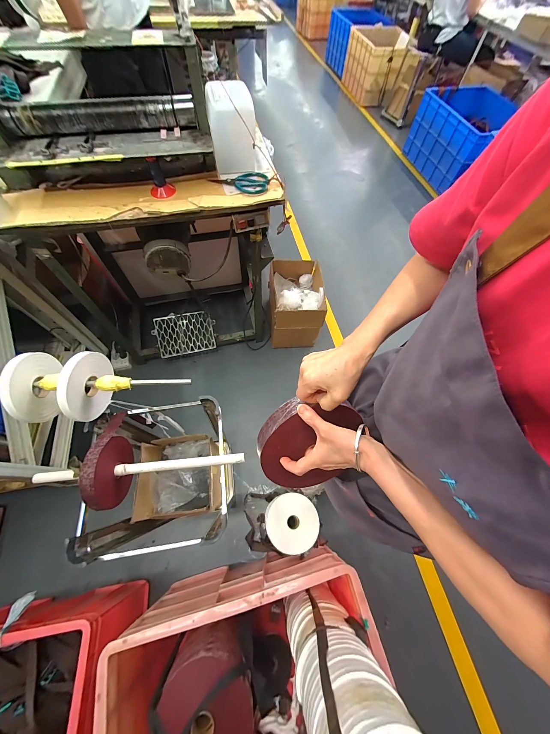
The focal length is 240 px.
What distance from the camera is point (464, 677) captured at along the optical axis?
42.34 inches

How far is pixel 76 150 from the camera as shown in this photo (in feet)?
2.01

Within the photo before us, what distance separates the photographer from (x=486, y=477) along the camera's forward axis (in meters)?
0.16

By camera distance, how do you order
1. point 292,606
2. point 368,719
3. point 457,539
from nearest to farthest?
point 457,539, point 368,719, point 292,606

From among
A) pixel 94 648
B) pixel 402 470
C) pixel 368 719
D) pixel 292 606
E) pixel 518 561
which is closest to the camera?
pixel 518 561

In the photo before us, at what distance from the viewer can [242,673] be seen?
1.612 feet

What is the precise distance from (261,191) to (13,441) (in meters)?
1.06

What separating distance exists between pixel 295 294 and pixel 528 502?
1.29 meters

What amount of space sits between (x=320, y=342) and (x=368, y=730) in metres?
1.29

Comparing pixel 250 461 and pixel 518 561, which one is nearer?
pixel 518 561

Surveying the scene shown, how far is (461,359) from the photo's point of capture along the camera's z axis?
0.542 feet

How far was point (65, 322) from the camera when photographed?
1024 mm

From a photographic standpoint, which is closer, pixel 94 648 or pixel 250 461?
pixel 94 648

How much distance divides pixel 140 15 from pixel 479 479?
215.8 centimetres

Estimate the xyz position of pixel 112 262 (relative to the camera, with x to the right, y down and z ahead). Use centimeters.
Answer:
(-80.6, -51.5, 121.1)

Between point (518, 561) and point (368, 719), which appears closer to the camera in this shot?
point (518, 561)

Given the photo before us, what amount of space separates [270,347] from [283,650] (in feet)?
4.09

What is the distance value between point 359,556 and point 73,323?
60.36 inches

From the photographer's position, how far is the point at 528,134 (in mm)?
160

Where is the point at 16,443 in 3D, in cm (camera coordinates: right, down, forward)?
(-79.9, 23.8, 75.9)

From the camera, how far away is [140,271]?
130.2cm

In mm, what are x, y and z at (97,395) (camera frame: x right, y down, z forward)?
(-352, 57, 485)

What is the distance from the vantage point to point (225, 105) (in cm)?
63.0
